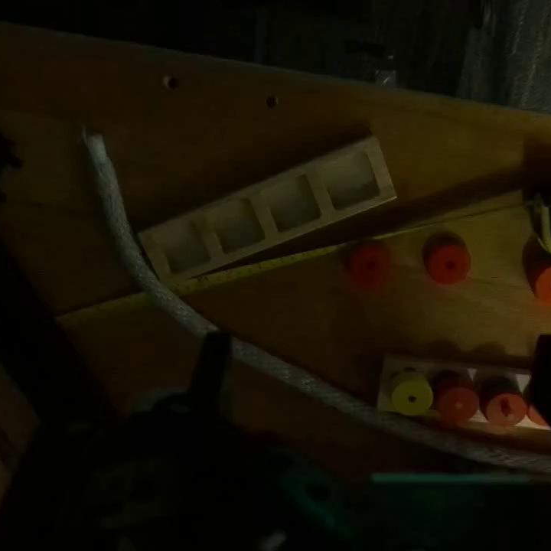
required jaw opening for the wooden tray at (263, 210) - 55 mm
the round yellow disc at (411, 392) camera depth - 492 mm
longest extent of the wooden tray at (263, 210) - 212 mm
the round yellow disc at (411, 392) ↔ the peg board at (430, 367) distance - 32 mm
